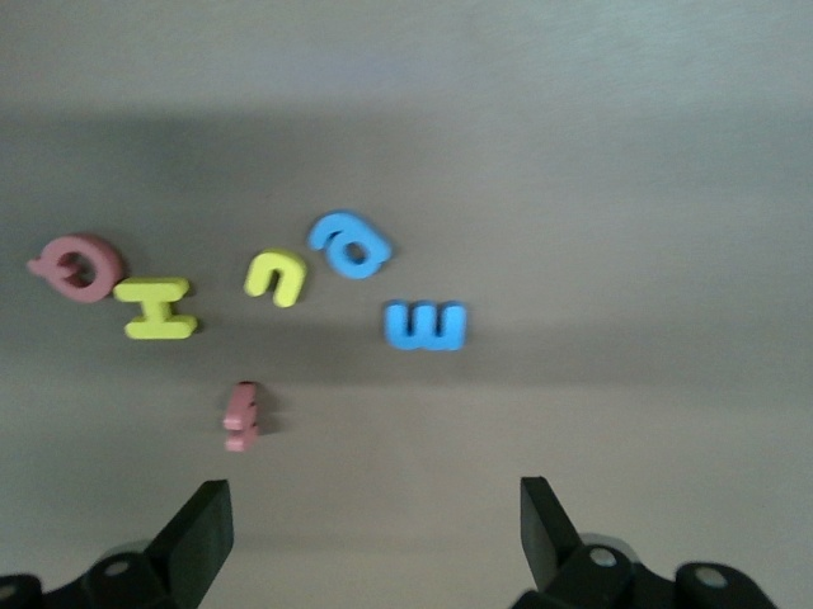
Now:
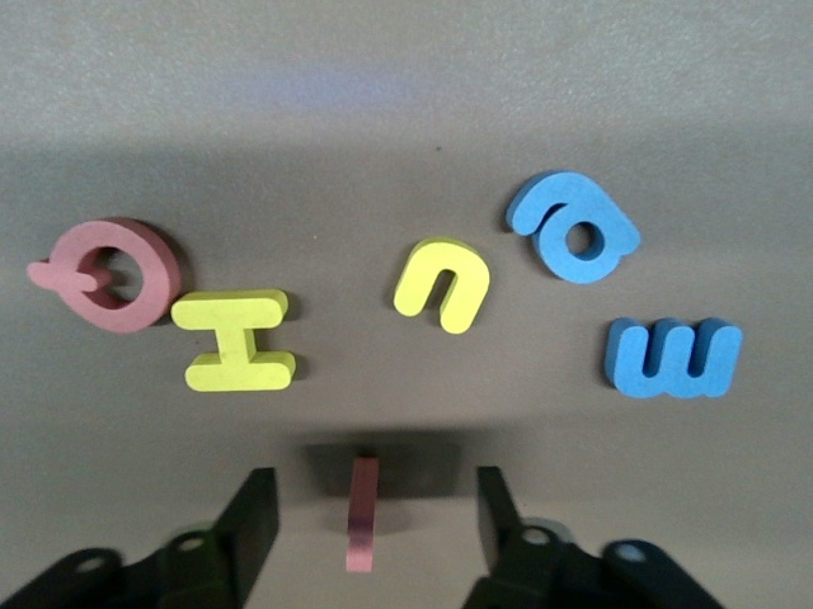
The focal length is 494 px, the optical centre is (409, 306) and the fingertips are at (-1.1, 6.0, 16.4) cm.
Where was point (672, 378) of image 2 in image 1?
[424, 338]
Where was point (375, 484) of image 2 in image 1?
[249, 399]
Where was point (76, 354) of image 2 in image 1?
[58, 315]
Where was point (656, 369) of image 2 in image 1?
[414, 332]
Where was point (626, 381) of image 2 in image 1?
[395, 339]
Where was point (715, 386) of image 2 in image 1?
[453, 343]
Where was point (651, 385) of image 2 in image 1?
[411, 342]
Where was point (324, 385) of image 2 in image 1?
[212, 336]
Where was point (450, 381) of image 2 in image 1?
[289, 336]
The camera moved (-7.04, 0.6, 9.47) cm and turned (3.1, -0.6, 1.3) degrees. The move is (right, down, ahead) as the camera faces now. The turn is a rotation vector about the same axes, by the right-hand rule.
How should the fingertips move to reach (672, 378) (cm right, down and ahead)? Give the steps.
In image 1: (424, 338)
Lens distortion: small
Without the rotation = (424, 338) rotated by (-3.1, 0.6, -1.3) degrees = (430, 365)
Disparity in x = 430 - 672 = -242 px
Pixels from centre = 430 - 409 = 21 px
Depth = (focal length * move right - pixels from centre * move ahead) / disparity = (494 * (-7.04) - 21 * 9.47) / (-242) = (-3477.76 - 198.87) / (-242) = -3676.63 / (-242) = 15.2 cm
Right of the camera = (x - centre x) * depth / focal length = (672 - 409) * 15.2 / 494 = 8.1 cm
Down from the camera = (y - centre y) * depth / focal length = (378 - 306) * 15.2 / 494 = 2.2 cm
From the fingertips = (right, down, depth) - fingertips = (8.1, 2.2, 15.2) - (-1.1, 6.0, 16.4) = (9.2, -3.8, -1.2) cm
Between the fingers? no
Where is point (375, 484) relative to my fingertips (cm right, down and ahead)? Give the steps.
In image 1: (249, 399)
Lens distortion: small
Without the rotation = (249, 399) rotated by (-3.1, 0.6, -1.3) degrees = (255, 430)
Disparity in x = 255 - 375 = -120 px
Pixels from centre = 255 - 409 = -154 px
Depth = (focal length * move right - pixels from centre * move ahead) / disparity = (494 * (-7.04) - (-154) * 9.47) / (-120) = (-3477.76 - (-1458.38)) / (-120) = -2019.38 / (-120) = 16.8 cm
Right of the camera = (x - centre x) * depth / focal length = (375 - 409) * 16.8 / 494 = -1.2 cm
Down from the camera = (y - centre y) * depth / focal length = (484 - 306) * 16.8 / 494 = 6.1 cm
From the fingertips = (right, down, depth) - fingertips = (-1.2, 6.1, 16.8) - (-1.1, 6.0, 16.4) = (-0.1, 0.1, 0.4) cm
Between the fingers? yes
